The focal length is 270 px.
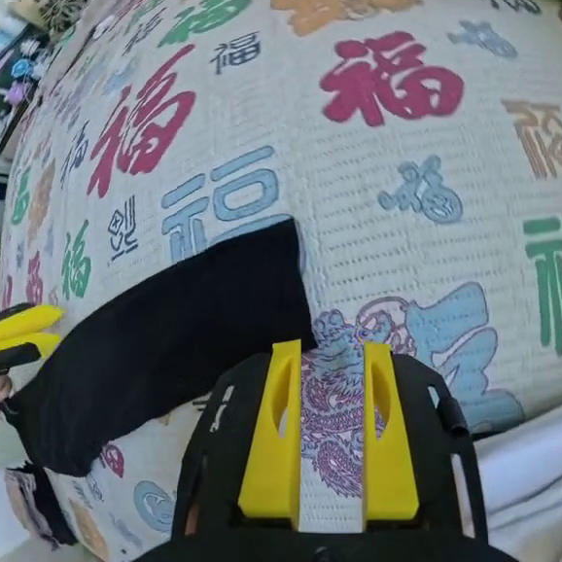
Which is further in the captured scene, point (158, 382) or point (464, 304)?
point (158, 382)

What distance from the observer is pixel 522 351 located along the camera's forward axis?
0.541 ft

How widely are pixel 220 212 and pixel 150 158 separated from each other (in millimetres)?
162

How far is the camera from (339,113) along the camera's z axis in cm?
25.1

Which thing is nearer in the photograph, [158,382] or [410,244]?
[410,244]

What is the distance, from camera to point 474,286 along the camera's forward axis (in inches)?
7.41

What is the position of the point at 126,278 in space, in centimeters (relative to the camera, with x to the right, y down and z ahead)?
(-20.2, -1.2, 34.2)

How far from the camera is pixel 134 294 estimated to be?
0.318m

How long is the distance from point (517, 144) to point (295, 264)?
24.4 centimetres

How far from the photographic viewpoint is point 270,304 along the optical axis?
251 mm

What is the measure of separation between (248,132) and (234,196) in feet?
0.251

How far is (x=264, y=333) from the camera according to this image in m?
0.249

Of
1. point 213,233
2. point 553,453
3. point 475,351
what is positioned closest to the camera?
point 553,453

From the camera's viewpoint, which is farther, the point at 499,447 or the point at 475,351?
the point at 475,351

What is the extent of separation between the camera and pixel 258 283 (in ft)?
0.844

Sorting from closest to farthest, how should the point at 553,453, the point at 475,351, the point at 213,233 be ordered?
the point at 553,453 → the point at 475,351 → the point at 213,233

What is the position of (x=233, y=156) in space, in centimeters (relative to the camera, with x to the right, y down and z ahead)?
(-5.4, -13.6, 29.1)

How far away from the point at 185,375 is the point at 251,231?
0.539 feet

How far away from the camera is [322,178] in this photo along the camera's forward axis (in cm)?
25.0

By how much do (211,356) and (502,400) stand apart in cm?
27.9

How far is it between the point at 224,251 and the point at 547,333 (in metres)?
0.310

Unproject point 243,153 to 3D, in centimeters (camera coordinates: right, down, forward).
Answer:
(-4.3, -13.7, 28.7)

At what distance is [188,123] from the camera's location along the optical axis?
329mm
